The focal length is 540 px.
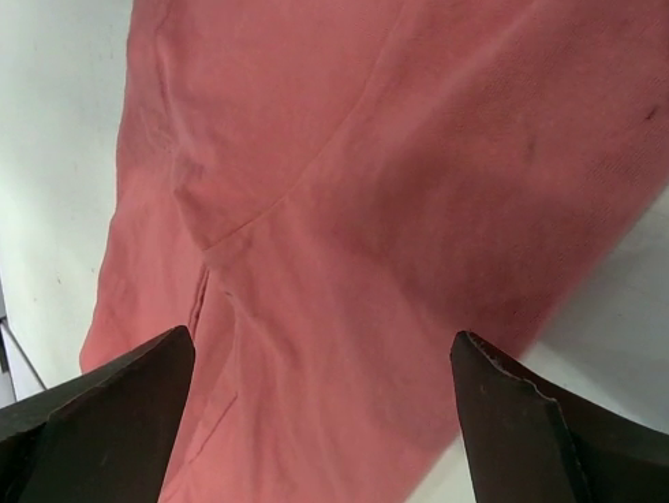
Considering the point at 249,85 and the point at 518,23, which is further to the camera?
the point at 249,85

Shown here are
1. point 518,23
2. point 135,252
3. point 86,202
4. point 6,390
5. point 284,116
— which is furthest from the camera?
point 6,390

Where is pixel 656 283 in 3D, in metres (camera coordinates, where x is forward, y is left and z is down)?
(0.124, -0.076, 0.008)

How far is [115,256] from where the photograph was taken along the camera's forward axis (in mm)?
367

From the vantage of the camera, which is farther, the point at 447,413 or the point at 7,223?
the point at 7,223

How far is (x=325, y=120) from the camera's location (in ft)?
0.61

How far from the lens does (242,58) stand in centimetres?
21.9

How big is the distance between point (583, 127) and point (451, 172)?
1.49 inches

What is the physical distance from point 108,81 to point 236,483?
0.813 ft

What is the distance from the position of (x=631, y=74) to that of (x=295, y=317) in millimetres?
142

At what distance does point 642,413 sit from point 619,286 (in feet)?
0.11

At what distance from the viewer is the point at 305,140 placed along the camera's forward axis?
0.635 ft

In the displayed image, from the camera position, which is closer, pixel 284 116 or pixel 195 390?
pixel 284 116

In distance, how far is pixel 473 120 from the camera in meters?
0.14

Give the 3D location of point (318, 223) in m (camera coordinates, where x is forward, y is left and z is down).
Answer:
(0.194, 0.006, -0.010)

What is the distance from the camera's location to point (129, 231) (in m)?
0.34

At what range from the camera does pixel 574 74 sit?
0.415 feet

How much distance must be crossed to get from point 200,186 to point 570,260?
15.4 cm

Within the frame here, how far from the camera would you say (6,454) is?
67 millimetres

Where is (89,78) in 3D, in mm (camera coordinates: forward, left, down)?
(349, 157, -110)

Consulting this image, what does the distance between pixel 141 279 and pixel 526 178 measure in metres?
0.27

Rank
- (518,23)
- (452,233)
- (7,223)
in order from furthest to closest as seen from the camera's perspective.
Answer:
1. (7,223)
2. (452,233)
3. (518,23)

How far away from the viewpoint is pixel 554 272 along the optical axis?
0.453ft
